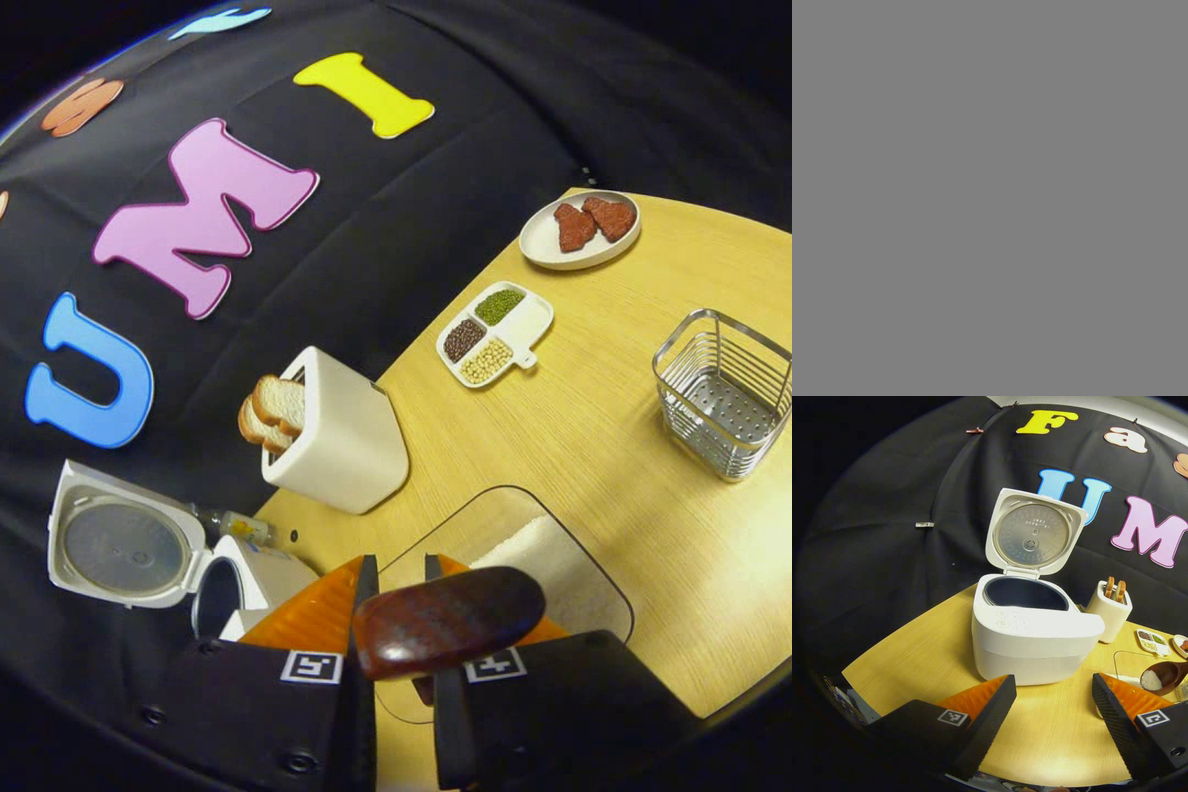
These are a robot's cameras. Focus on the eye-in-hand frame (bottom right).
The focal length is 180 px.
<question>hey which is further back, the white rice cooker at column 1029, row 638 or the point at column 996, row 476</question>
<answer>the point at column 996, row 476</answer>
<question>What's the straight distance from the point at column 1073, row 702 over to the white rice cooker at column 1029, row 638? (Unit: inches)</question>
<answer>~8.5 inches</answer>
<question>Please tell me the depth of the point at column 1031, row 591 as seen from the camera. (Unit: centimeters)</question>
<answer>~47.7 centimeters</answer>
